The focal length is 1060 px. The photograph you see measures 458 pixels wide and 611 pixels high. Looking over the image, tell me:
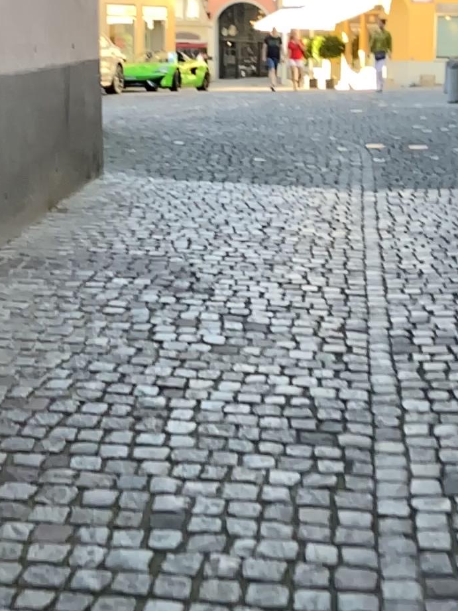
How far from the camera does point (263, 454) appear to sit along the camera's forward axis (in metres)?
3.21

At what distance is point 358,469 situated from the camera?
312cm

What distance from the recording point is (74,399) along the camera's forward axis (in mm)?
3593

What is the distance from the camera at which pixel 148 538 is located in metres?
2.69

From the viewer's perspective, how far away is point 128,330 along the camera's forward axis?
14.4 feet

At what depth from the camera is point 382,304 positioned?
4794mm

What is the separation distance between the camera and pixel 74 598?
2.42 meters
